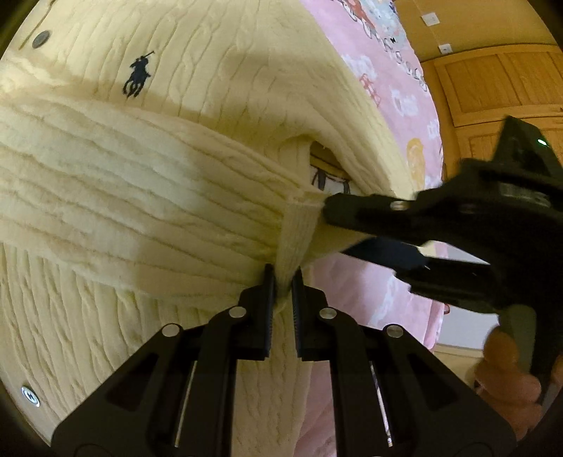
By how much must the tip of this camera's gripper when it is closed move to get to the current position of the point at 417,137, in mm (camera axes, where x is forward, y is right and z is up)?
(228, 278, 206)

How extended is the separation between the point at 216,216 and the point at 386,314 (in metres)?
0.25

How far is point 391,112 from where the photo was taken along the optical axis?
0.926 feet

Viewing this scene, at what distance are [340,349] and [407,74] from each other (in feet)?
2.07

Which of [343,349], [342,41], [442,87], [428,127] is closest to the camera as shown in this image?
[343,349]

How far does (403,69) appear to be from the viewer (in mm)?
392

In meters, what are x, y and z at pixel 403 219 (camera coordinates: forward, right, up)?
(0.081, 0.050, 0.000)

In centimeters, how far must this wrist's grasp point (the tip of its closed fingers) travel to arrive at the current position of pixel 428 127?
54.2

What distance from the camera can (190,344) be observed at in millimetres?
67

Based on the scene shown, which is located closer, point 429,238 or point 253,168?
point 429,238

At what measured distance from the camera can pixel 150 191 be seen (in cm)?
10.1

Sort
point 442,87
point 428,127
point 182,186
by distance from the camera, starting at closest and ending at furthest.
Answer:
point 182,186 → point 428,127 → point 442,87

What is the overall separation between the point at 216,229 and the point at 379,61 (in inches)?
16.14

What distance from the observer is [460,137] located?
0.80 metres

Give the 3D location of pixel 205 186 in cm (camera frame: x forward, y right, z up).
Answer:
(11.7, -4.4, 1.9)

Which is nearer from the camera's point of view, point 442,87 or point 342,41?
point 342,41

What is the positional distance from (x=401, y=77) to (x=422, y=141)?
16.1 centimetres

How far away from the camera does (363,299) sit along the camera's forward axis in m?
0.21

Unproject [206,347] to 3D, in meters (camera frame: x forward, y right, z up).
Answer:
(0.060, -0.026, -0.042)

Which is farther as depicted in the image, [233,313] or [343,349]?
[233,313]

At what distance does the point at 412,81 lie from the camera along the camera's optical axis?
42.1 cm

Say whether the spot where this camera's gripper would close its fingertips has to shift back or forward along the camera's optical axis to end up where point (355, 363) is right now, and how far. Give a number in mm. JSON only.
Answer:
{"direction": "back", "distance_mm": 77}

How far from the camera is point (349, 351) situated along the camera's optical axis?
0.06 metres

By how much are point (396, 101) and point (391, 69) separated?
113mm

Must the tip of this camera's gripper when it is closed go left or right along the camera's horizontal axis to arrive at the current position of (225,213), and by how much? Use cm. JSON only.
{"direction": "left", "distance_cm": 3.3}

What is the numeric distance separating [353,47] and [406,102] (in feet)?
0.62

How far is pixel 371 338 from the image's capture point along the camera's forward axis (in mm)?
69
